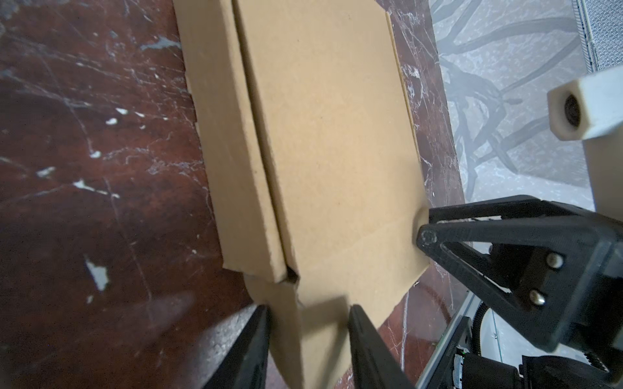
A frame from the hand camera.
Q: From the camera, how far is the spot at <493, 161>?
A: It's 49.2 cm away.
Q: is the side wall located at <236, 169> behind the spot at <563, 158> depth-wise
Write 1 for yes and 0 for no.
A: 0
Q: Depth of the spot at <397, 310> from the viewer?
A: Close to 22.6 cm.
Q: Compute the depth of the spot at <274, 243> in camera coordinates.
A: Roughly 7.8 cm from the viewpoint.
